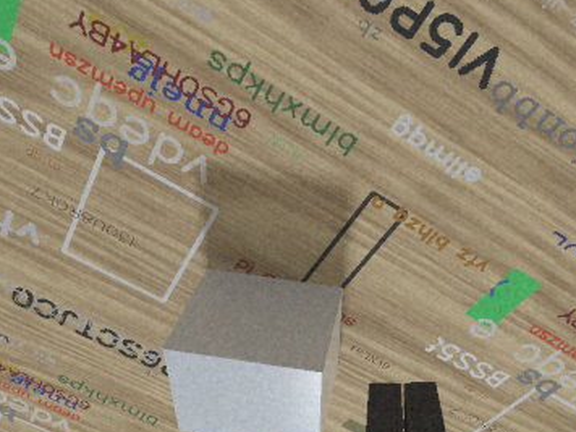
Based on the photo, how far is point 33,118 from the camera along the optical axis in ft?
0.758

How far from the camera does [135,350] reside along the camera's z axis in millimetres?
304

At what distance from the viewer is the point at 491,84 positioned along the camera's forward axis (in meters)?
0.174

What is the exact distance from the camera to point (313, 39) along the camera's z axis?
18.2 centimetres

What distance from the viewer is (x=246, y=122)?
0.680ft

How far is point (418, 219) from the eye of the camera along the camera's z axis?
21.3 cm

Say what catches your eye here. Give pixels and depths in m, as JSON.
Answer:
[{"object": "block", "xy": [256, 360], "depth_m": 0.213}]

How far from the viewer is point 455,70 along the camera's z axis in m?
0.175
